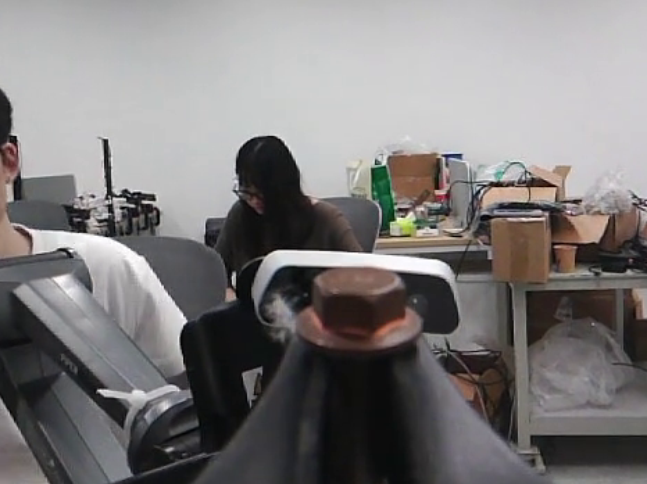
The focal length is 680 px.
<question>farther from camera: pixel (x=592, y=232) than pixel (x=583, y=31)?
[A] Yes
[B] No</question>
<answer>B</answer>
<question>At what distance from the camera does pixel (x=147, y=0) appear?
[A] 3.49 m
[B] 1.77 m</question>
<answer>A</answer>
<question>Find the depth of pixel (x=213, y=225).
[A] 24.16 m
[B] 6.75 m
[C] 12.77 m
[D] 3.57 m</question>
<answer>D</answer>
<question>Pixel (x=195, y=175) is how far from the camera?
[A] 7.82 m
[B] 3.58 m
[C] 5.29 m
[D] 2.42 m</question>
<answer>B</answer>
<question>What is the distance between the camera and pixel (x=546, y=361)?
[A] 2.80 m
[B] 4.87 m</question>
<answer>A</answer>
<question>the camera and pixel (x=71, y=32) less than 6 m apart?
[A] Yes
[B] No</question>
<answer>A</answer>
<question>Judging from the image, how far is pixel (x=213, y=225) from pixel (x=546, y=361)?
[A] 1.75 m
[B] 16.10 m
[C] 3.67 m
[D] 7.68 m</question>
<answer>A</answer>
